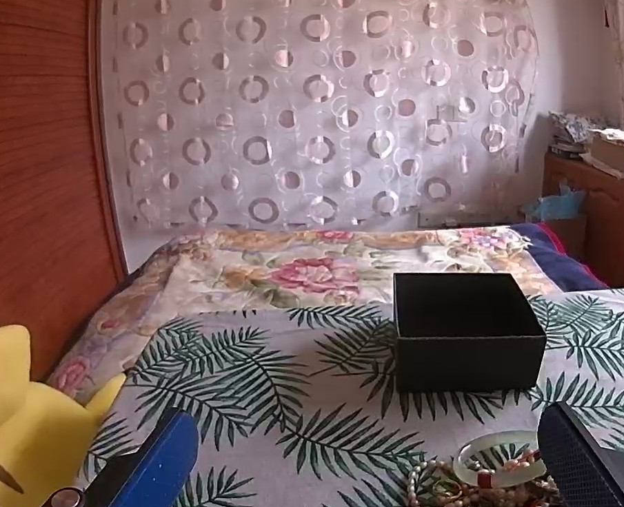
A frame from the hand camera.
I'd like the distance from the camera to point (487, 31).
1.88 metres
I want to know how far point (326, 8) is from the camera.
1.89 metres
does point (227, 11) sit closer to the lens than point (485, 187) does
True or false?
true
